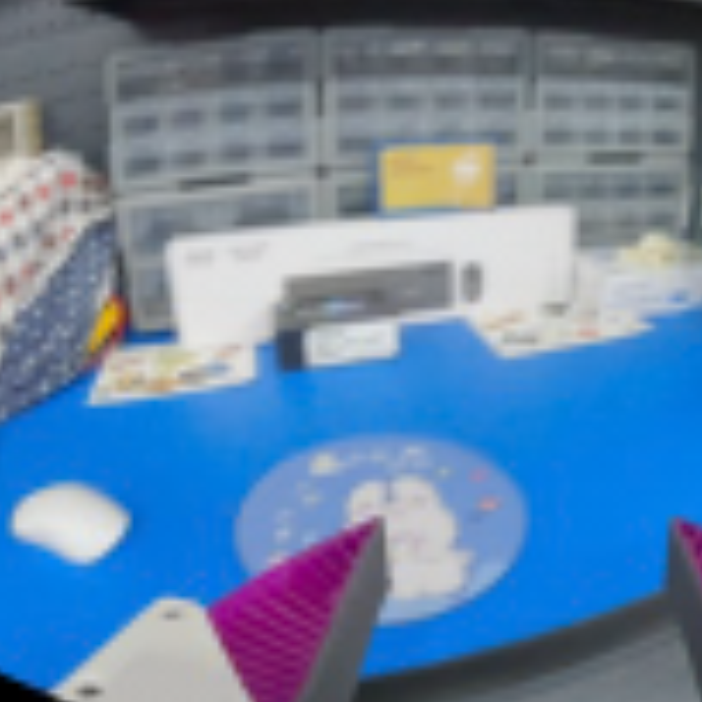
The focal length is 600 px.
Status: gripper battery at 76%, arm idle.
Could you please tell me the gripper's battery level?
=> It is 76%.
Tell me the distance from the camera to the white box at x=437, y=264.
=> around 0.756 m
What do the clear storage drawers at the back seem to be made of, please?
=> They seem to be made of transparent plastic.
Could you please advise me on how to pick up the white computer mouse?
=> Grip it gently by its two sides and lift it straight up, without squeezing hard.
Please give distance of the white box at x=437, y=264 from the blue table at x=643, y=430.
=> around 0.353 m
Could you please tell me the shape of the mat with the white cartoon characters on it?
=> The mat is round.
